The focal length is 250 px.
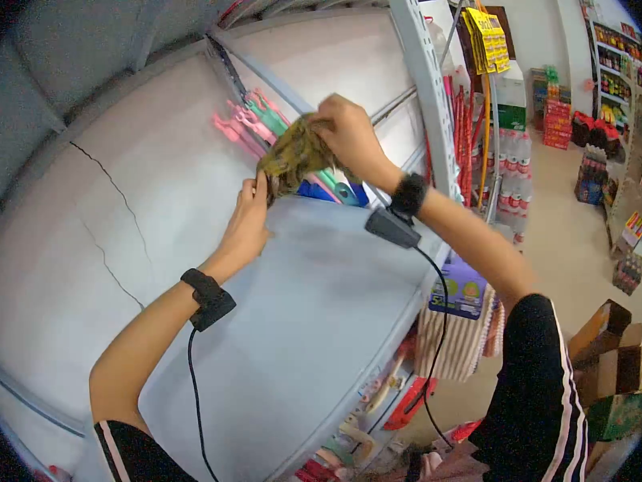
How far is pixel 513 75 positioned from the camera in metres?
0.812

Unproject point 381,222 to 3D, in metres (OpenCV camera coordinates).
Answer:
(0.074, -0.023, 0.296)

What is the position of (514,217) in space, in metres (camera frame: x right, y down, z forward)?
(1.420, -0.166, 1.395)

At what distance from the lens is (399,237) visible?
0.294 metres

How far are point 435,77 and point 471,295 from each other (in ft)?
1.254

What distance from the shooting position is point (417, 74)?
0.243m

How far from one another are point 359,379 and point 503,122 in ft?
5.296

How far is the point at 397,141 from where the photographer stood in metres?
1.249

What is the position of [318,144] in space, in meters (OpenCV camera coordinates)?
(-0.004, -0.145, 0.350)

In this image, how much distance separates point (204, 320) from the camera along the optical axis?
0.932 feet

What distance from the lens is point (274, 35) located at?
0.791 metres

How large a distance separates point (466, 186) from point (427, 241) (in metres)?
1.043

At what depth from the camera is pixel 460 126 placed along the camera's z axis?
1141 mm

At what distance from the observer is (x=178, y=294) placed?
241 mm

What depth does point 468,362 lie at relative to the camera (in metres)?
0.423

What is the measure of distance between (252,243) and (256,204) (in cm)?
6.0
